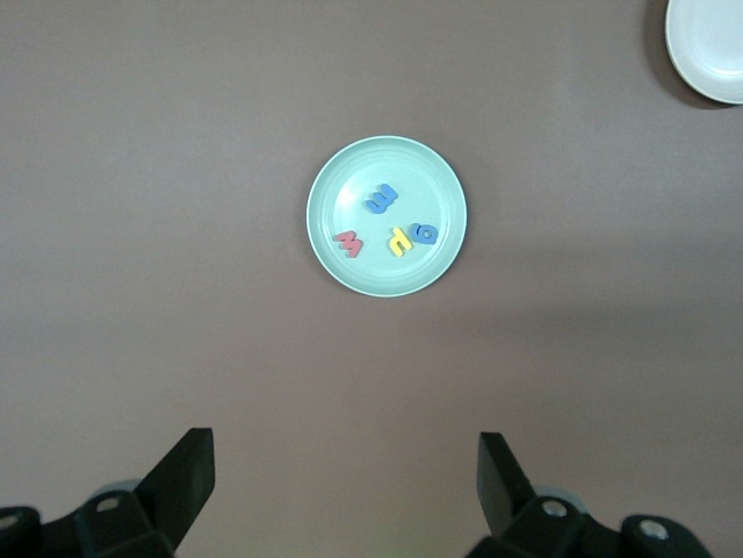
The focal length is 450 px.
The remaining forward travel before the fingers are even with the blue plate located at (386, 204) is 42.3 centimeters.
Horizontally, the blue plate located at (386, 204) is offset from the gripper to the right.
